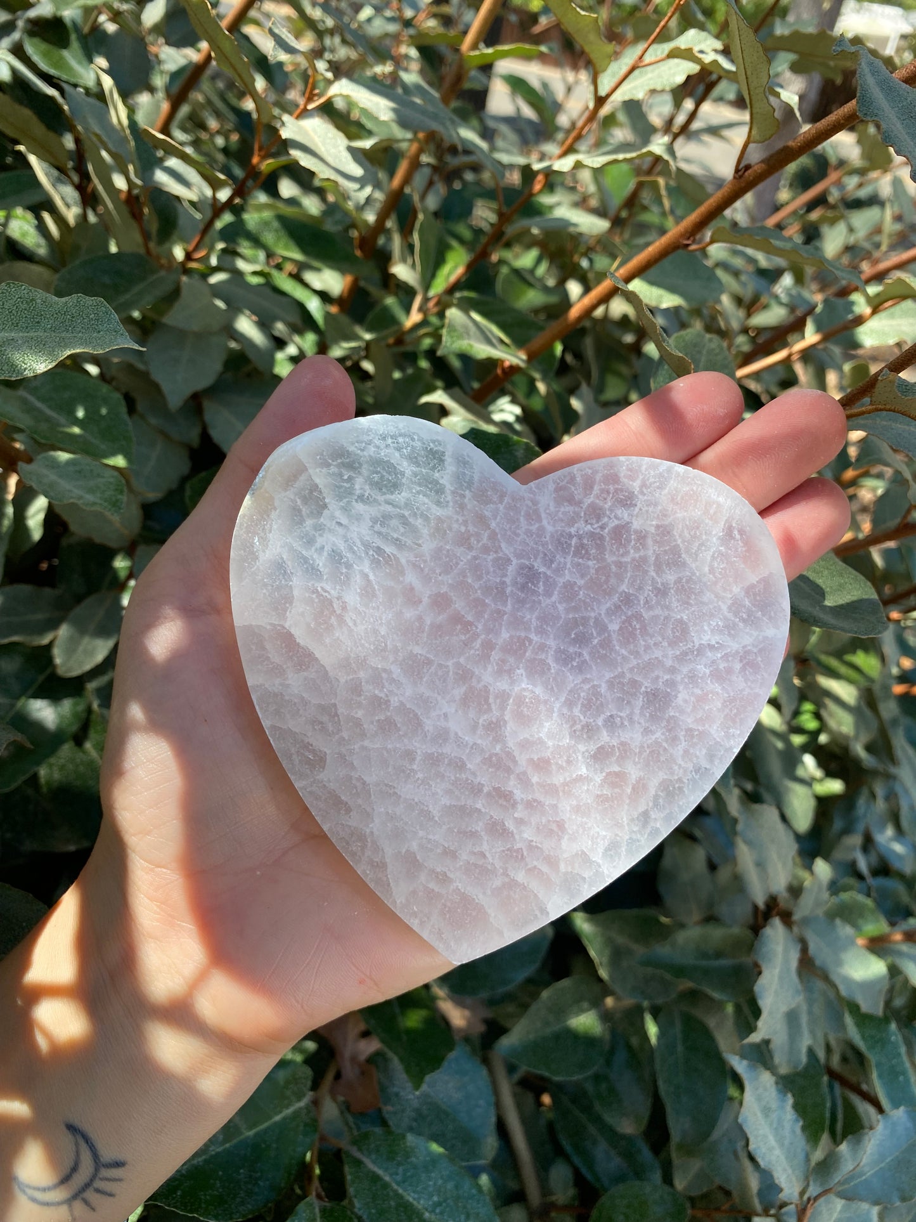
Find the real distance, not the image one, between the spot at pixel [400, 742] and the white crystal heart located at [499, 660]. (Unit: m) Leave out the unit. 0.027
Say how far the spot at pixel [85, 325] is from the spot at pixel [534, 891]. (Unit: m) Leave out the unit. 0.145
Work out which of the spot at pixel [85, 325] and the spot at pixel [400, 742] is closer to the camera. spot at pixel [85, 325]
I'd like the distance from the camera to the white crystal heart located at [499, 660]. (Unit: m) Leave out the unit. 0.266
